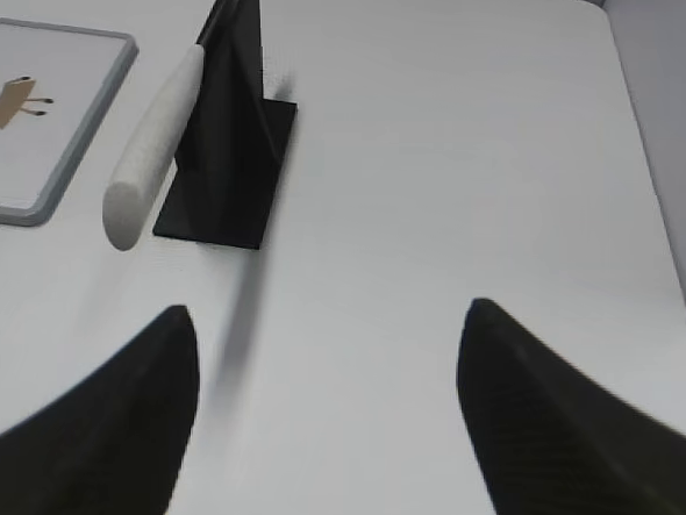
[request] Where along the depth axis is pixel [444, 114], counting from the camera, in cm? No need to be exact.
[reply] Around 51 centimetres.
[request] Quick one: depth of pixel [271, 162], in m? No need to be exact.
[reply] 0.45 metres or so.
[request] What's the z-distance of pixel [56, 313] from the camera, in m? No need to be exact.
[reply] Its depth is about 0.37 metres.
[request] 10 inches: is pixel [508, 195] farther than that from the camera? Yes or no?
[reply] yes
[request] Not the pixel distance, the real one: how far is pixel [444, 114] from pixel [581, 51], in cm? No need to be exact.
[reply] About 18 centimetres apart.
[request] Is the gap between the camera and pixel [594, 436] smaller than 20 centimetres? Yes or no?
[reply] yes
